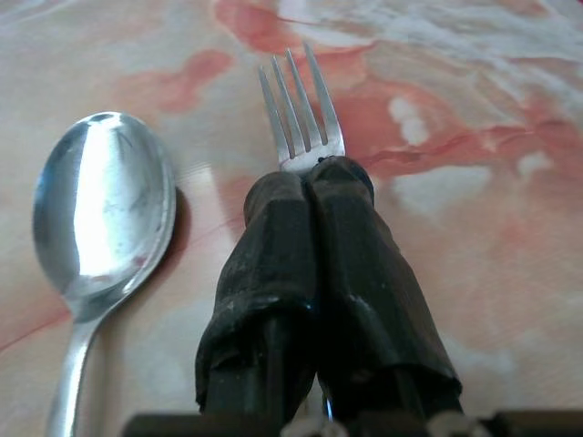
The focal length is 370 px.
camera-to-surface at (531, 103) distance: 149 mm.
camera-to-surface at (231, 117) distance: 146 mm.
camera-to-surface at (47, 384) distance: 92 mm.
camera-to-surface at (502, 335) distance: 99 mm.
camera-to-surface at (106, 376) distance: 94 mm.
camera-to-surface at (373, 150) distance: 136 mm.
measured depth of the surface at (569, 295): 104 mm.
